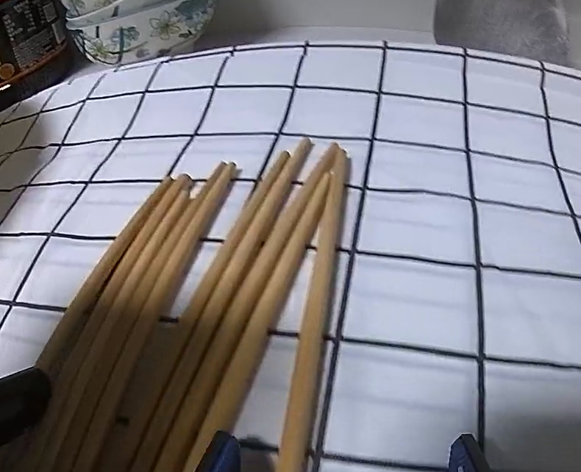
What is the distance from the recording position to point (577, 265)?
0.505ft

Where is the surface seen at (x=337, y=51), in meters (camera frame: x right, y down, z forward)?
(0.025, -0.114, 0.260)

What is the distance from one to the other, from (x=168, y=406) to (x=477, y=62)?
242 millimetres

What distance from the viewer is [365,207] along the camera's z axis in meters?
0.19

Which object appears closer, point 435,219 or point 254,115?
point 435,219

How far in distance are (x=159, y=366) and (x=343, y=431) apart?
6.3cm

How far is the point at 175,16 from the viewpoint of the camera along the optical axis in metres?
0.29

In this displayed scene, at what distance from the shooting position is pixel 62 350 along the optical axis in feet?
0.49

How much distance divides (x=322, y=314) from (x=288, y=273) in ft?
0.07

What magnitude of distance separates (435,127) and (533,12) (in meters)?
0.12

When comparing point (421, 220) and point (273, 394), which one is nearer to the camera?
point (273, 394)

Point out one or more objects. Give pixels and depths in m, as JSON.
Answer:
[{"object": "dark grid", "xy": [562, 298], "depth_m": 0.144}]

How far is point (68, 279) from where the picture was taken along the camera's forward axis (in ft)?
0.58

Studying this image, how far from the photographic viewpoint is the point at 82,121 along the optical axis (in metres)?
0.27

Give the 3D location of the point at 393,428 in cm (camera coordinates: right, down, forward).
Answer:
(2.9, 5.5, 11.9)

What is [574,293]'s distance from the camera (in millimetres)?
145

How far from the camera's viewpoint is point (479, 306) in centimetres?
14.6

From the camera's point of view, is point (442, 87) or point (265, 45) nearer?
point (442, 87)
